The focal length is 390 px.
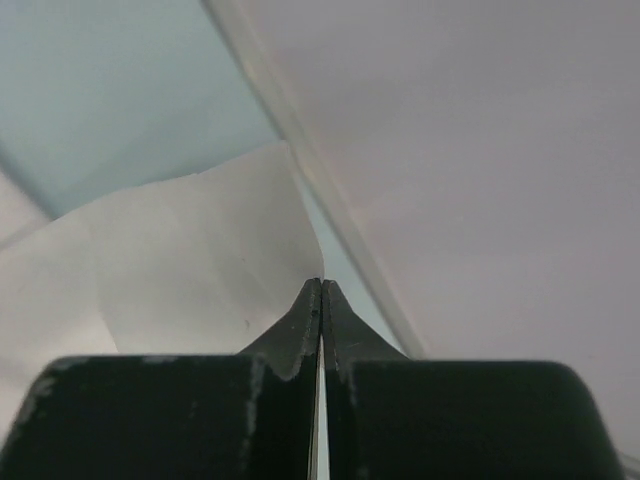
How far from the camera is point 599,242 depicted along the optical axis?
257 mm

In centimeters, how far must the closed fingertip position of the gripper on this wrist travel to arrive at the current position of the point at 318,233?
28.1

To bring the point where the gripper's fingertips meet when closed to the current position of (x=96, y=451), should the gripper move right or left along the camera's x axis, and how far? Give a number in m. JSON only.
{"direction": "left", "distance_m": 0.017}

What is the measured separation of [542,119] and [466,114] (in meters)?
0.050

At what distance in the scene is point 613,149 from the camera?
8.56 inches

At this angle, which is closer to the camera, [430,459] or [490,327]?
[430,459]

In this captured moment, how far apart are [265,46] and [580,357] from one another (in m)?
0.399

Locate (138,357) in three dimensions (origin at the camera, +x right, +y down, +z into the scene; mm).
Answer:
(-17, 10, 35)

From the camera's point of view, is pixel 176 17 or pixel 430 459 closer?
pixel 430 459

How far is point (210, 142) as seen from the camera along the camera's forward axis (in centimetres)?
35.9

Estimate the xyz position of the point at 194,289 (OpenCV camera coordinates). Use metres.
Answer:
(-0.110, 0.040, 0.331)

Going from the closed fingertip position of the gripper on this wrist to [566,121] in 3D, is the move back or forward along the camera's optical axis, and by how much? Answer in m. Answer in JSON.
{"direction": "forward", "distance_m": 0.076}

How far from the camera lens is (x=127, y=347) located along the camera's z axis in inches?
12.47

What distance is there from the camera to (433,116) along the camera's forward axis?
0.287m

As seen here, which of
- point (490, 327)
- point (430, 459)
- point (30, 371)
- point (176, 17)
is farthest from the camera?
point (490, 327)

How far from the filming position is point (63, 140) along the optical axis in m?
0.295

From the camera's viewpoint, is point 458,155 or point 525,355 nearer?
point 458,155

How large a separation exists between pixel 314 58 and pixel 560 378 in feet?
1.135

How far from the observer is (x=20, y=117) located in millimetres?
280

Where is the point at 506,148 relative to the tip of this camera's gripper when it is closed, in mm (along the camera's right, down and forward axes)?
(124, -80, 112)

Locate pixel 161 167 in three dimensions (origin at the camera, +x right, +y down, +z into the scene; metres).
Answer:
(-0.141, -0.065, 0.336)

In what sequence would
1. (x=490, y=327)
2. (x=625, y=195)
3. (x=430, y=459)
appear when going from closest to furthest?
(x=430, y=459) → (x=625, y=195) → (x=490, y=327)

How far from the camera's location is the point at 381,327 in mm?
488

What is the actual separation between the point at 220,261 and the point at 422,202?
0.614 feet

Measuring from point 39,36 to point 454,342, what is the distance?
488 millimetres

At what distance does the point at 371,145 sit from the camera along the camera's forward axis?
0.353 meters

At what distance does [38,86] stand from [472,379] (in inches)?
14.19
